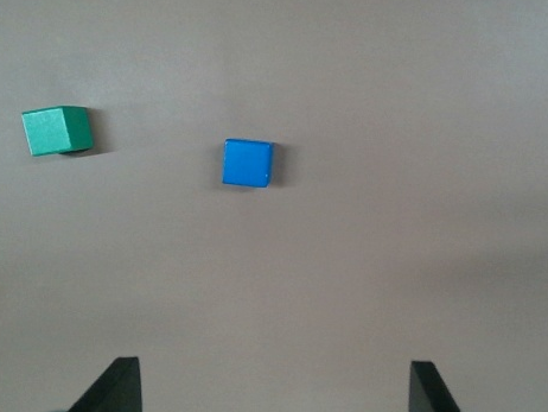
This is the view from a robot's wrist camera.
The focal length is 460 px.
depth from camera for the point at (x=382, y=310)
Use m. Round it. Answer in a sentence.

The z-distance from the camera to the point at (x=382, y=310) is 0.57 m.

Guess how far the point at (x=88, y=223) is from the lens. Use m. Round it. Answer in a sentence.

From where the picture was taken, the point at (x=88, y=223) is about 0.59 m away.

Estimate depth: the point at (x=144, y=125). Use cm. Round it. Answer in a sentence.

The depth of the point at (x=144, y=125) is 56 cm.

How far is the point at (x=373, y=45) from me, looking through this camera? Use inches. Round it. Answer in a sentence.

Measured from the camera, the point at (x=373, y=45) is 20 in away.

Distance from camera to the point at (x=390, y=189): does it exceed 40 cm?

yes

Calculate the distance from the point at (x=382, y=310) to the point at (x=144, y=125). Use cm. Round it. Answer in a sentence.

distance from the point at (x=382, y=310) to the point at (x=144, y=125) is roughly 37 cm

